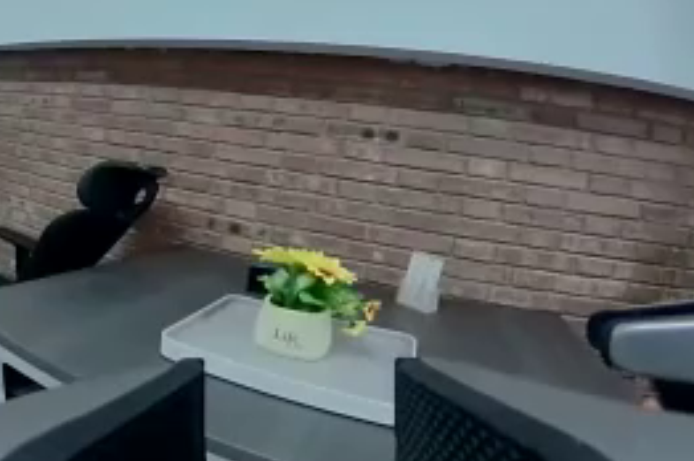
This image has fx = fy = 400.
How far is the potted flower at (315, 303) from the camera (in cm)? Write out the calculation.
Physical size ~ 18.1 cm
Endpoints: (263, 303), (377, 303)
Apparent size = 377 - 263 = 114 px
Depth = focal length * physical size / apparent size = 400 * 18.1 / 114 = 63.5 cm
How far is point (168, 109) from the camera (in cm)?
134.7
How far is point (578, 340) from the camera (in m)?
0.79
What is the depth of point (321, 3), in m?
1.07
